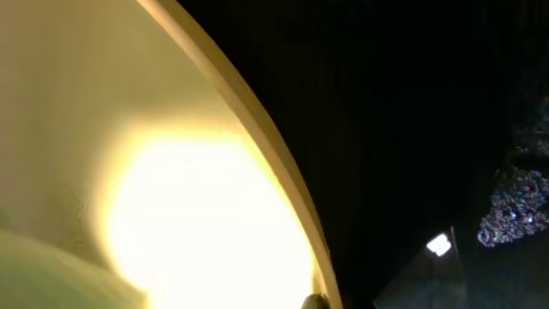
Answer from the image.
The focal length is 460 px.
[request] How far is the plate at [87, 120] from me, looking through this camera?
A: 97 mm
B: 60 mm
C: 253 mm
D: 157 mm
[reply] A
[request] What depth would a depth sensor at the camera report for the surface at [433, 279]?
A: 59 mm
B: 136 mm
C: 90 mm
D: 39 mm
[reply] C
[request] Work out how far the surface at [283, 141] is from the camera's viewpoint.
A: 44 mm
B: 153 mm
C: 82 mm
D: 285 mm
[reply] C
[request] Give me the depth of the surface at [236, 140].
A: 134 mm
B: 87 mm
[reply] B
